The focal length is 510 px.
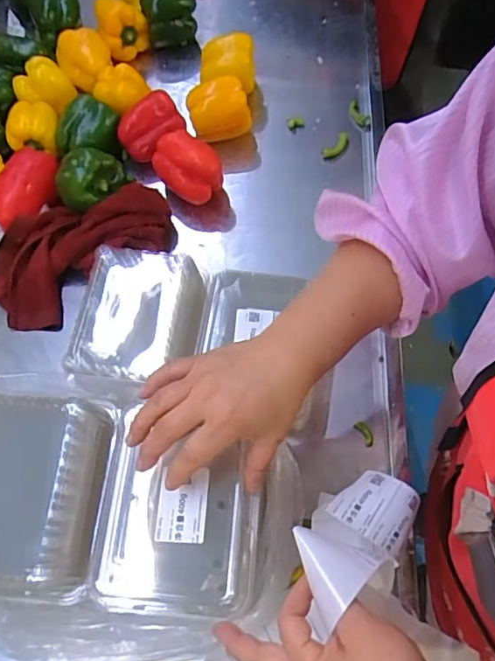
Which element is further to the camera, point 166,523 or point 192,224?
point 192,224

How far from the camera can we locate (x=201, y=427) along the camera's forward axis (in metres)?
0.38

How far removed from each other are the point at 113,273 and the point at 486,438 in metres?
0.42

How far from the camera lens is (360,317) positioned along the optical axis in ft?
1.31

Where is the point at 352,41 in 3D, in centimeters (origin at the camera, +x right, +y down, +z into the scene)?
(18.9, -51.9, 93.8)

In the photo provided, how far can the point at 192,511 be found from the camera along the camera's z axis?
0.41m

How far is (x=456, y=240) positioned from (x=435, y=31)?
992 mm

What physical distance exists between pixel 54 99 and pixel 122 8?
0.541 ft

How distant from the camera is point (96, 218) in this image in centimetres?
63.7

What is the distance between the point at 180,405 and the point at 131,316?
200 millimetres

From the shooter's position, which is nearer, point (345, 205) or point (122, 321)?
point (345, 205)

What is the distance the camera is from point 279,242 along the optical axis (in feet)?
2.21

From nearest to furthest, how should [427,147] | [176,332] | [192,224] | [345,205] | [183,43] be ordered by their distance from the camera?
[427,147]
[345,205]
[176,332]
[192,224]
[183,43]

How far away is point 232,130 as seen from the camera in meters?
0.74

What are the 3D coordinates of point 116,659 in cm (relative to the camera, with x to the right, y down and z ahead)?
(-11.3, 28.5, 43.5)

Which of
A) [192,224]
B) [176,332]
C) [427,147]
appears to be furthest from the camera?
[192,224]

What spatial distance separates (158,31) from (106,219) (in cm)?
36.0

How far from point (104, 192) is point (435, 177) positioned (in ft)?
1.47

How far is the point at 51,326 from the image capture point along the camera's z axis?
0.64m

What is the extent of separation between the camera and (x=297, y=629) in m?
0.33

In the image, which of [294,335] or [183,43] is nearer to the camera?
[294,335]

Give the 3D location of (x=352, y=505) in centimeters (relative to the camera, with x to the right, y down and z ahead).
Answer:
(9.6, 16.1, 46.1)

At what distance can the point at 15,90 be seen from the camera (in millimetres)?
743
